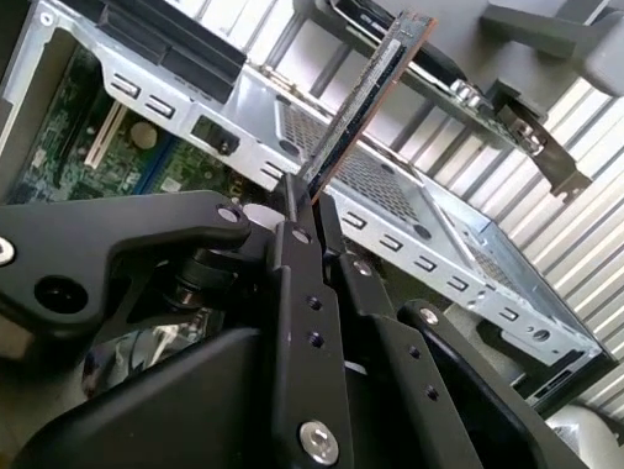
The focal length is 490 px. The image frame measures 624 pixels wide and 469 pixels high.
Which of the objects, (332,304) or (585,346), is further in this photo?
(585,346)

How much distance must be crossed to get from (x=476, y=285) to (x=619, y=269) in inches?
11.82

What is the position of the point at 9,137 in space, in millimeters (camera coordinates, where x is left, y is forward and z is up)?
(134, 205, 43)

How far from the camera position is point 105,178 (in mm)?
368

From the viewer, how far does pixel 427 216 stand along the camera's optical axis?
289 mm

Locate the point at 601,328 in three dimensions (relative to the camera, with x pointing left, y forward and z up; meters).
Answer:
(-0.288, 0.505, -0.094)

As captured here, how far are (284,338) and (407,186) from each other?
25.4 centimetres

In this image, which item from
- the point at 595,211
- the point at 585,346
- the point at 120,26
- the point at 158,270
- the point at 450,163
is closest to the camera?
the point at 158,270

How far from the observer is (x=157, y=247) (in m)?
0.088

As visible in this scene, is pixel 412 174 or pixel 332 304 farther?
pixel 412 174

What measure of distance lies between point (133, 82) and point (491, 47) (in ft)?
0.878

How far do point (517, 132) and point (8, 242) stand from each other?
0.312 meters

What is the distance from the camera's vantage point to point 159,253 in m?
0.090

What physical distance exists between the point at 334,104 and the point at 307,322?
0.304 metres

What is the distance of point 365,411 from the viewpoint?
8.3 centimetres

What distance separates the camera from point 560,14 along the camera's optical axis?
33.7cm

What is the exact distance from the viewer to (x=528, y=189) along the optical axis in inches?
16.55

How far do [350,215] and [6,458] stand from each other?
0.177 metres

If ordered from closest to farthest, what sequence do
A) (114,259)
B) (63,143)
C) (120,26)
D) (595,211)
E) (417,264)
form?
(114,259)
(120,26)
(417,264)
(63,143)
(595,211)

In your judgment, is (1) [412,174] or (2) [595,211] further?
(2) [595,211]

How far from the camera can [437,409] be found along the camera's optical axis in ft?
0.264

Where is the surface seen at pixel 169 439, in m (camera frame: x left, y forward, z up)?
(0.018, 0.061, -0.026)

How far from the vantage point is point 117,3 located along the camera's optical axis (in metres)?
0.197
